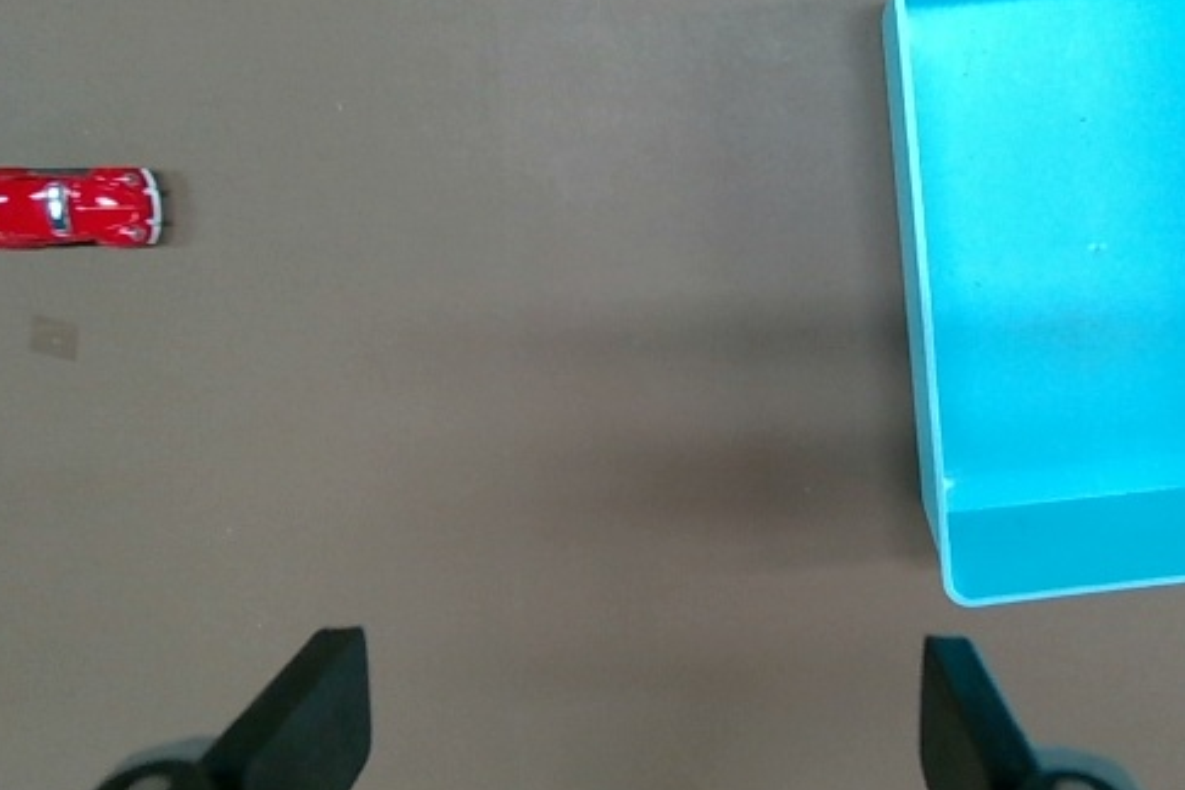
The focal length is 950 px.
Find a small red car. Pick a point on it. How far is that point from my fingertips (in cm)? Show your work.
Where the fingertips would meet: at (653, 659), depth ≈ 16.4 cm
Small red car: at (13, 208), depth ≈ 52.0 cm
Ahead = object depth − fingertip depth = 52.0 − 16.4 = 35.6 cm
Right of the fingertips ≈ -38.0 cm
Down from the fingertips ≈ -12.0 cm
Distance = √(ahead² + right² + down²) = √(35.6² + (-38.0)² + (-12.0)²) = 53.4 cm
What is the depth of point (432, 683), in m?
0.593
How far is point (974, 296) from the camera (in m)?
0.545
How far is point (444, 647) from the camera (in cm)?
58.9
